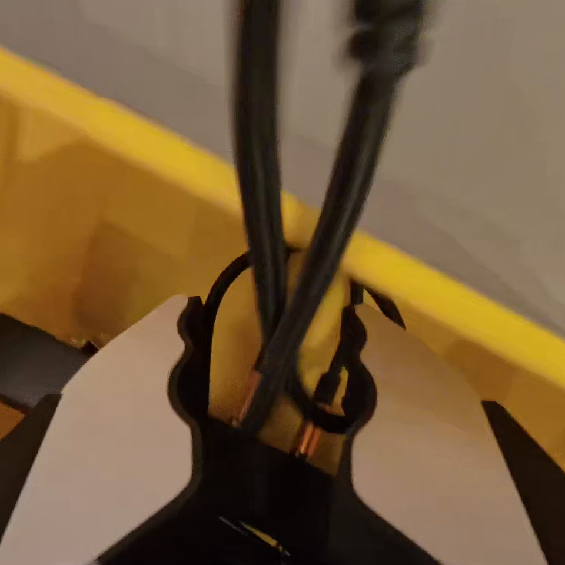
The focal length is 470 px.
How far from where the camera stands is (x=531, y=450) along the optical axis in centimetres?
7.8

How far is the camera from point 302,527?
135 mm

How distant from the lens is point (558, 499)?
0.227 ft

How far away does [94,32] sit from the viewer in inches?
6.49

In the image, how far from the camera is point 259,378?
0.109 meters

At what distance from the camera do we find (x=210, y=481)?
0.135m

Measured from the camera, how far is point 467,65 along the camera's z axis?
14.6 centimetres

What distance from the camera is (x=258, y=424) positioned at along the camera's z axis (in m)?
0.115

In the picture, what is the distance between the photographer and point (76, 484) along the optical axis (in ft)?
0.225
